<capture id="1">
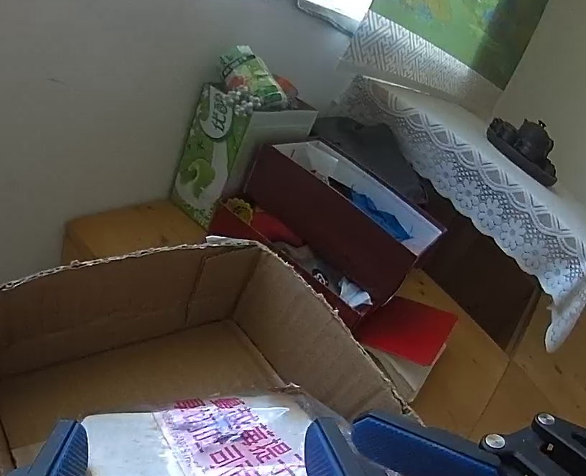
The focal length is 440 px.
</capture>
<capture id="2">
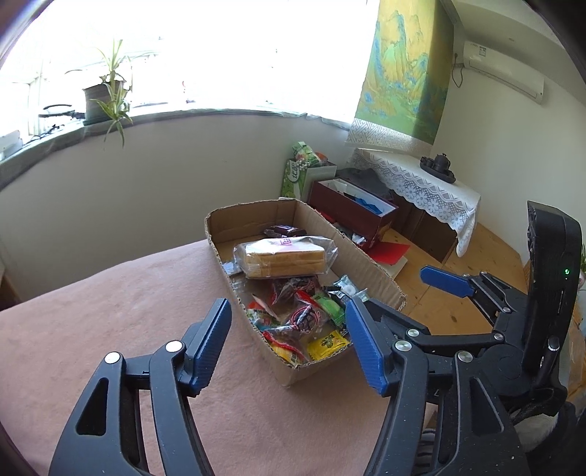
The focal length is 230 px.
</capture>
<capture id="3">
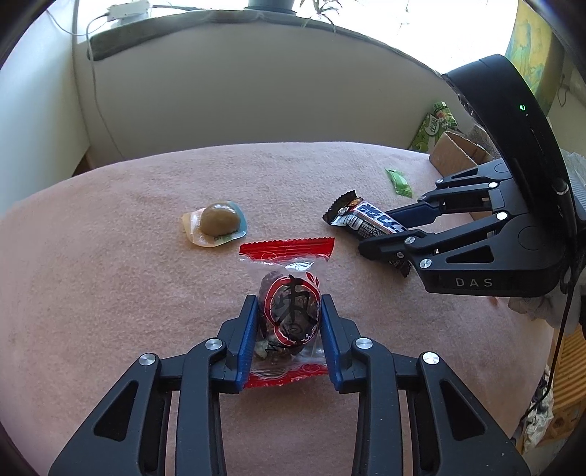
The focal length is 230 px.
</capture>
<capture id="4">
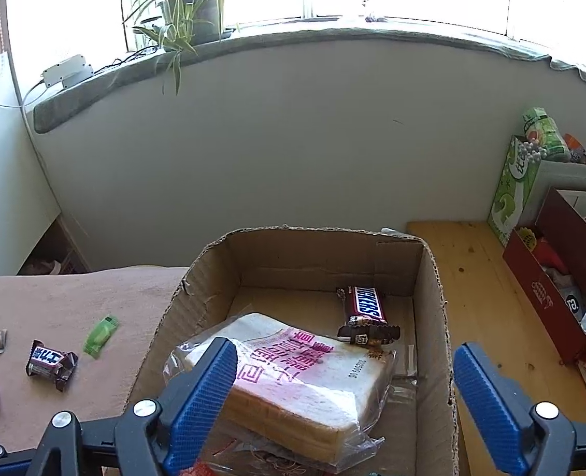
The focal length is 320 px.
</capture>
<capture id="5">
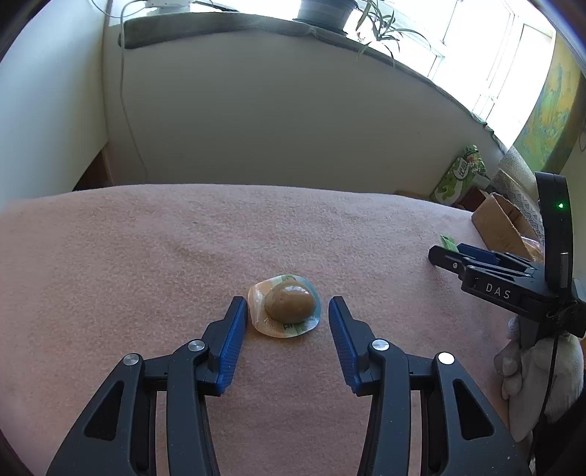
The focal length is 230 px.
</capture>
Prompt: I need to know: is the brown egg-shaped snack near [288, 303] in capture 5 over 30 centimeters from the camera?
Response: No

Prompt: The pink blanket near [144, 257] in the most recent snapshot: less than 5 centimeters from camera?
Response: No

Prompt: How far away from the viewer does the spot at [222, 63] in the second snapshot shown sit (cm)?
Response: 104 centimeters

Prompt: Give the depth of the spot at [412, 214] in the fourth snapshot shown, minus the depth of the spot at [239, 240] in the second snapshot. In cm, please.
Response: 34 centimeters

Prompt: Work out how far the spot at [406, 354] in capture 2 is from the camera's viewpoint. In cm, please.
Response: 7 centimeters

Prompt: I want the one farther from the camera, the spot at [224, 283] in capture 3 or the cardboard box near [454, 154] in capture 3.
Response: The cardboard box near [454, 154] in capture 3

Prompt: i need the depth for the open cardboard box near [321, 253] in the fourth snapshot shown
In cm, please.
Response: 25 centimeters

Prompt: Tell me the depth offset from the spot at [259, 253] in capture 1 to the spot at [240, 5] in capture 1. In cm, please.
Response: 41 centimeters

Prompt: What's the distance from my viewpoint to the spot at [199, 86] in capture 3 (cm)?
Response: 43 centimeters

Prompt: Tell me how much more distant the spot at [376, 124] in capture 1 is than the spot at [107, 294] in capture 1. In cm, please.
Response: 83 centimeters

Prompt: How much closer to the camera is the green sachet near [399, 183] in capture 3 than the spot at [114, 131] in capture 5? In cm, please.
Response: 17 centimeters

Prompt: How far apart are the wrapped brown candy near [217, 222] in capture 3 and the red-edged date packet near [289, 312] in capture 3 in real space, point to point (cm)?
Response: 8 centimeters

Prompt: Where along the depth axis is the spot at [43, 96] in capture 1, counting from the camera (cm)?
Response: 50 centimeters

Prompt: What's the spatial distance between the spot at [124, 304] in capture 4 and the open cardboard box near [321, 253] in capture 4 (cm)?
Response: 21 centimeters

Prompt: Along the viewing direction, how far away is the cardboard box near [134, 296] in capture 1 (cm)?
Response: 22 centimeters

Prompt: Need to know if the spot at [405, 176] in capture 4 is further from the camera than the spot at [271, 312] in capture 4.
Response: Yes

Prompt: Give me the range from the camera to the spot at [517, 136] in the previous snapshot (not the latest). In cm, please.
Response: 54 centimeters

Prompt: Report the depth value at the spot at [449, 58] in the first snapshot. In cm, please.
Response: 128 centimeters

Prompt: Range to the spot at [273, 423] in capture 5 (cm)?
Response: 9 centimeters

